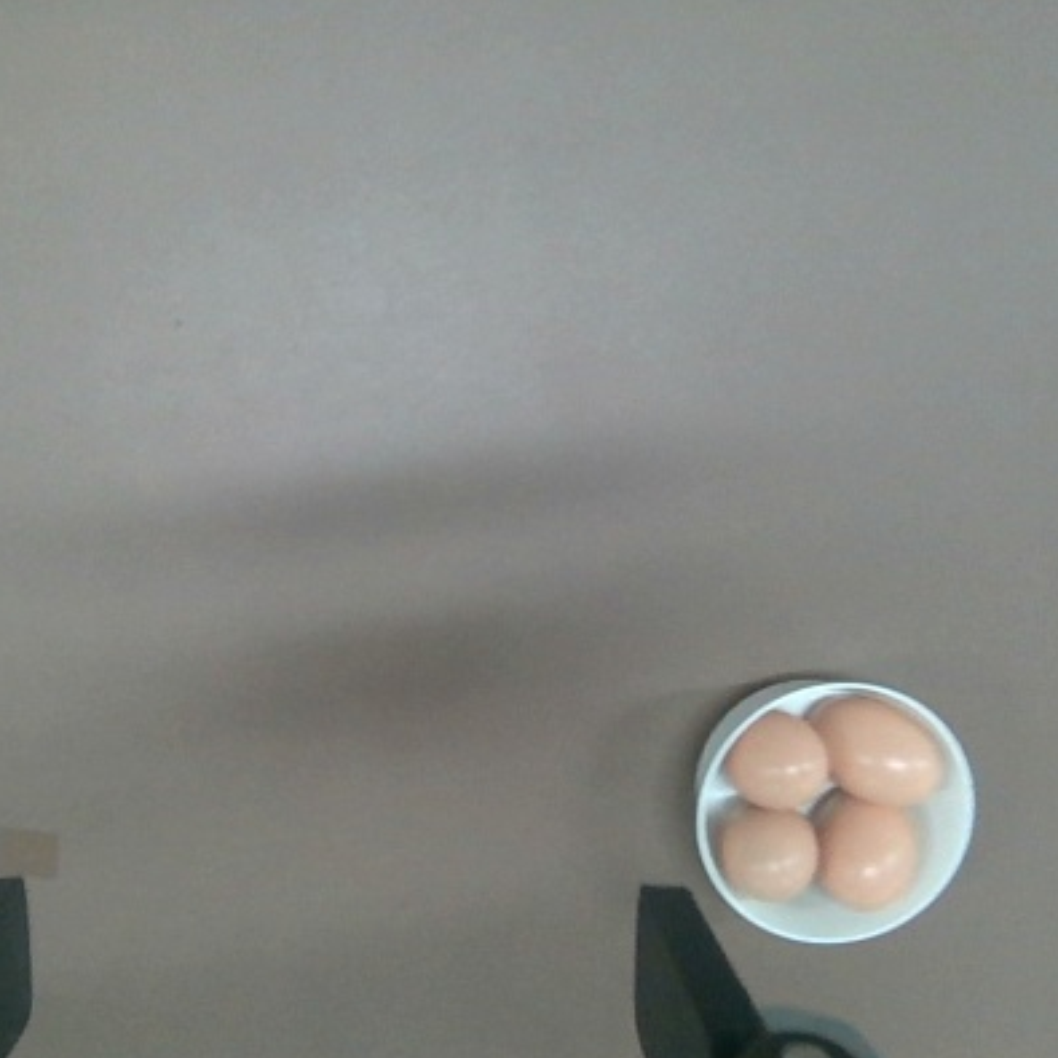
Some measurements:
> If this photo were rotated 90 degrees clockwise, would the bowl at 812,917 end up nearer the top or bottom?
bottom
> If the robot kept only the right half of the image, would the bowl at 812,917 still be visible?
yes
